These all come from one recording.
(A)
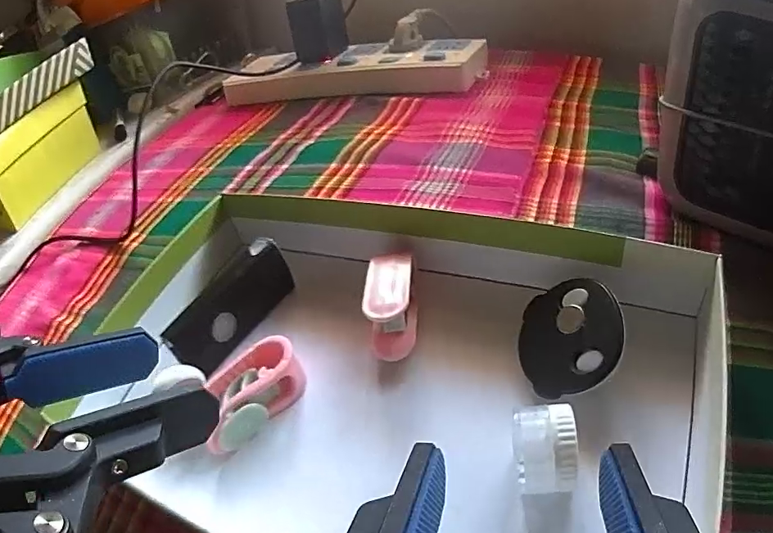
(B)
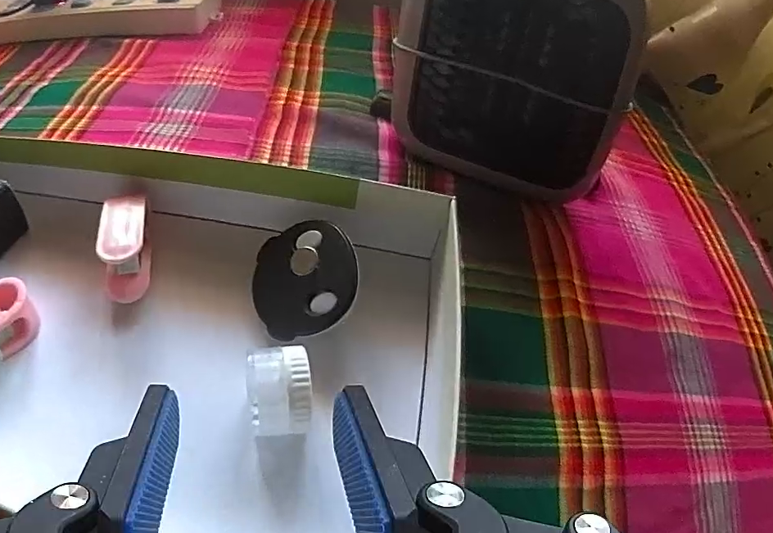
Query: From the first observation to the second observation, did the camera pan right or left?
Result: Right
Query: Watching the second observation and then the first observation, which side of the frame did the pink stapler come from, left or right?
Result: Left
